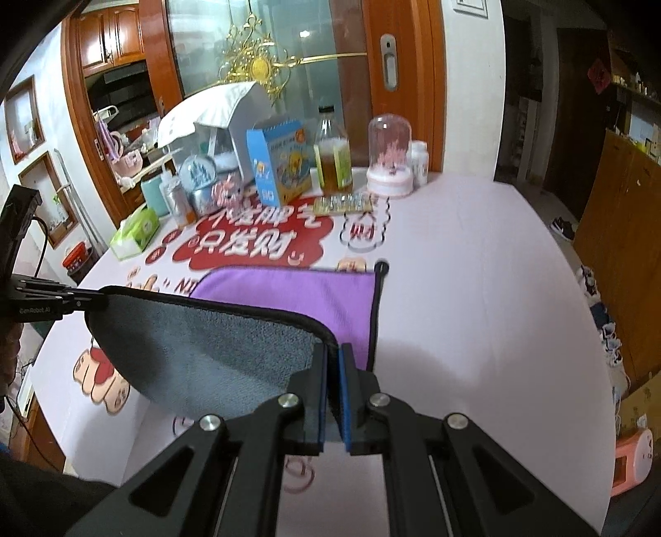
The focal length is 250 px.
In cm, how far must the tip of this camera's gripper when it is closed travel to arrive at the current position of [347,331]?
16.2

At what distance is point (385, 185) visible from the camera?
491mm

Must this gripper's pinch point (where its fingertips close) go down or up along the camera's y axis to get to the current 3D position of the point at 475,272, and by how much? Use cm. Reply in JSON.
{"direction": "up", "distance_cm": 5.3}

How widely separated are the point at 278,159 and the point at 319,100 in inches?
11.79

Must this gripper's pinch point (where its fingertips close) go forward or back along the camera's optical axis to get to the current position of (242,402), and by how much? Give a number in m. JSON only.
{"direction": "forward", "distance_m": 0.030}

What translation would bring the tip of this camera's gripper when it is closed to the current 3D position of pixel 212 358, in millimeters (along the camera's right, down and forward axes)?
(-85, 16, 28)

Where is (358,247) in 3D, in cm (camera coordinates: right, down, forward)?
(4.4, -5.9, 40.0)

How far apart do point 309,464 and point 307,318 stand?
158mm

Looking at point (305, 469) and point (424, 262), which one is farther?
point (424, 262)

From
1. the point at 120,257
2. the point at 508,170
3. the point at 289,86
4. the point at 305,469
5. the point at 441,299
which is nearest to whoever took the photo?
the point at 305,469

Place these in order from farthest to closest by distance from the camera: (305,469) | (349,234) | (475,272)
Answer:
(349,234)
(475,272)
(305,469)

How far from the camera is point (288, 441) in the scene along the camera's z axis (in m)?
0.06

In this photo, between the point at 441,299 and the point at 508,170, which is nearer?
the point at 441,299

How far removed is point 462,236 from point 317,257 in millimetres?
255

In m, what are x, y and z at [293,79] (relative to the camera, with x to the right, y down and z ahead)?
(-0.105, -0.565, 0.523)

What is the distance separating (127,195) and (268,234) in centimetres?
136.3

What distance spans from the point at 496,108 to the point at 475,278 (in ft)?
1.61

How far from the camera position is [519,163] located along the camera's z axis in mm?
2051

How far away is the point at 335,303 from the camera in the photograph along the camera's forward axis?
0.32 meters

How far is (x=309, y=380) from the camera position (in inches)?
3.57

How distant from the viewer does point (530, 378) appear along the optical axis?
0.694 ft

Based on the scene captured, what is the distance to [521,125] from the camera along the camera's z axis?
174.9 centimetres

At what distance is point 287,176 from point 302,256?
217 millimetres

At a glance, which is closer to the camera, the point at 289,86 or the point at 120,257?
the point at 120,257

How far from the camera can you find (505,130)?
1.90 metres

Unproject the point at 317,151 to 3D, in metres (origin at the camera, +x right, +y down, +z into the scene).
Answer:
(-0.029, -0.270, 0.464)

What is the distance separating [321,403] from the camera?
78 mm
